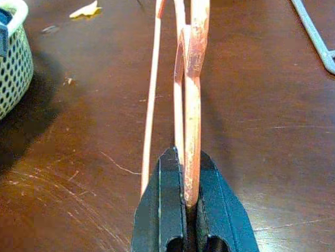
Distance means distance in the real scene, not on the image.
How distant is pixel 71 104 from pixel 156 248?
292 mm

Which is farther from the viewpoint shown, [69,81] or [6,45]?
[69,81]

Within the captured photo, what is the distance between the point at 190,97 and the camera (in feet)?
0.247

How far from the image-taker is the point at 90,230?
8.09 inches

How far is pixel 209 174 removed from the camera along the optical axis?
0.278 ft

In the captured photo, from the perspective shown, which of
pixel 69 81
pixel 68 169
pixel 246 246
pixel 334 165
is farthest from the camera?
pixel 69 81

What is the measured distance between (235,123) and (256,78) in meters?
0.060

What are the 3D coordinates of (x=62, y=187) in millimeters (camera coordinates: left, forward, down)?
(96, 241, 57)

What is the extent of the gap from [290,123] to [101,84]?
0.228 meters

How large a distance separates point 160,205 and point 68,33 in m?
0.495

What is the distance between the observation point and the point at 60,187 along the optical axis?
0.243 m

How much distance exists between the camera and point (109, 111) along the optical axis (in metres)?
0.297

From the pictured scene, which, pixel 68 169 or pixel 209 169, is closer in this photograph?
pixel 209 169

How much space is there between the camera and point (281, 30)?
0.300 metres

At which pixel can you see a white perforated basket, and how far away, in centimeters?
[3, 69], 30.6 centimeters

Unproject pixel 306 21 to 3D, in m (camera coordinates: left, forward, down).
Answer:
(-0.153, 0.293, -0.115)

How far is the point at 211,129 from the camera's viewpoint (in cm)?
23.6

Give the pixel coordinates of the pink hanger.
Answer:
[192, 64]

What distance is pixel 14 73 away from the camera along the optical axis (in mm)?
325
